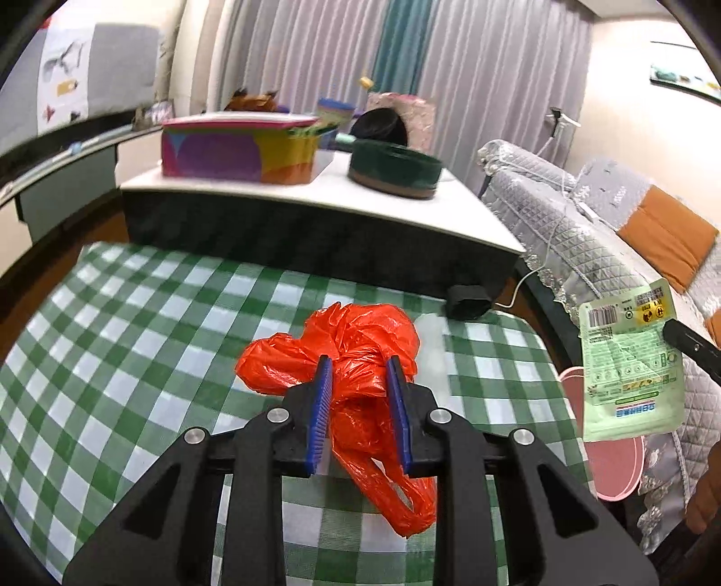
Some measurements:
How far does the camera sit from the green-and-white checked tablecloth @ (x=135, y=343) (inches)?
Its depth is about 8.2in.
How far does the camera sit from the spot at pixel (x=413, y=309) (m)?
The camera is 0.334m from the spot at pixel (x=413, y=309).
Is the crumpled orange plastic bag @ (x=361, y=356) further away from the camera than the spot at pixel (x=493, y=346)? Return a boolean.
False
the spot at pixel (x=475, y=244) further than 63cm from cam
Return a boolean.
False
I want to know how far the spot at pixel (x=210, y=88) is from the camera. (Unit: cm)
About 126.8cm from the camera.
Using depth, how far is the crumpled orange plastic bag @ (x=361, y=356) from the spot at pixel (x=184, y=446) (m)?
It's about 0.089m.
